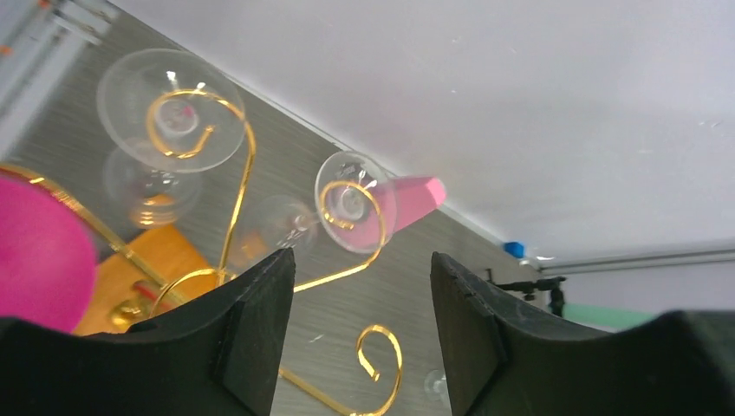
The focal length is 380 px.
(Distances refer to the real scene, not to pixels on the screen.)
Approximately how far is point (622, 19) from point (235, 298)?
501mm

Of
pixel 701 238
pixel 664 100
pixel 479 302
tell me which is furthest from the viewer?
pixel 701 238

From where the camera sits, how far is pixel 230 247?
526 millimetres

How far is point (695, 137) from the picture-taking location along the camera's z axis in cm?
53.6

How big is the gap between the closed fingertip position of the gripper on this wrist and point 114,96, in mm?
150

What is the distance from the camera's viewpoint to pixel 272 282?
112 mm

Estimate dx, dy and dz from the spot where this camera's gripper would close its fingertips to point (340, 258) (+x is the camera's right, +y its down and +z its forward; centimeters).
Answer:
(-4.3, 6.6, 48.8)

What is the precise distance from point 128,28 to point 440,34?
0.419 m

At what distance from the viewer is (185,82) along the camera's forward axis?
208 mm

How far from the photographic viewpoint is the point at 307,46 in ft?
1.698

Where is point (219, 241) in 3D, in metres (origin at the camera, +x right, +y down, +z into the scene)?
(-0.205, 0.045, 0.519)

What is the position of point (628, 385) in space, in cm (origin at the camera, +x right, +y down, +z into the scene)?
(2.9, 2.0, 4.1)

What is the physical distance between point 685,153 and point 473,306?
675 millimetres

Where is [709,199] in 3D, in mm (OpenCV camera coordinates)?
(607, -16, 658)

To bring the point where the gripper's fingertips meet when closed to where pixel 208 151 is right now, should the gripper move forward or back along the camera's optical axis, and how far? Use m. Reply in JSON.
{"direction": "forward", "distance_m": 0.055}

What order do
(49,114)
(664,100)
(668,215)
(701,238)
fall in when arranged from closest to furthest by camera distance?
(49,114), (664,100), (668,215), (701,238)

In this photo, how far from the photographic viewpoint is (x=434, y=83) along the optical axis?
0.539 meters

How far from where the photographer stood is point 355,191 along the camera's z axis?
0.830 feet

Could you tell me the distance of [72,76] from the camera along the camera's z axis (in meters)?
0.452

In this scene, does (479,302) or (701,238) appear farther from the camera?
(701,238)

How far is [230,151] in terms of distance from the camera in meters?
0.209

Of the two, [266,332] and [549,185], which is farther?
[549,185]

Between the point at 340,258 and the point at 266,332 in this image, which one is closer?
the point at 266,332

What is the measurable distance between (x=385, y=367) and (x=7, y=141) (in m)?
0.599

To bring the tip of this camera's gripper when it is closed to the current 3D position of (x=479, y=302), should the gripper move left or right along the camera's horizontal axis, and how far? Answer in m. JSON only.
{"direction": "right", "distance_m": 0.030}

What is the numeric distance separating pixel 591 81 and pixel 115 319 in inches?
25.37

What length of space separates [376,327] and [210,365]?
61.2cm
